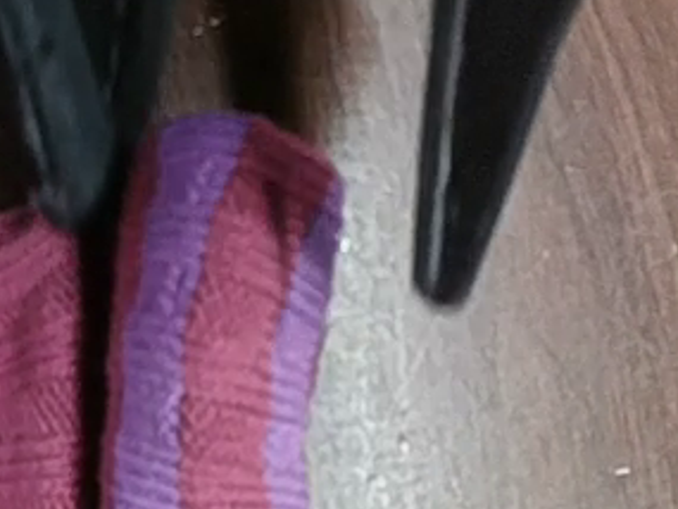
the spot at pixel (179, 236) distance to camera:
3.2 in
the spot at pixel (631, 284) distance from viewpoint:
5.4 in
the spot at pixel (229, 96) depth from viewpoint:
4.5 in
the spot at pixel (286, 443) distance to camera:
3.4 in
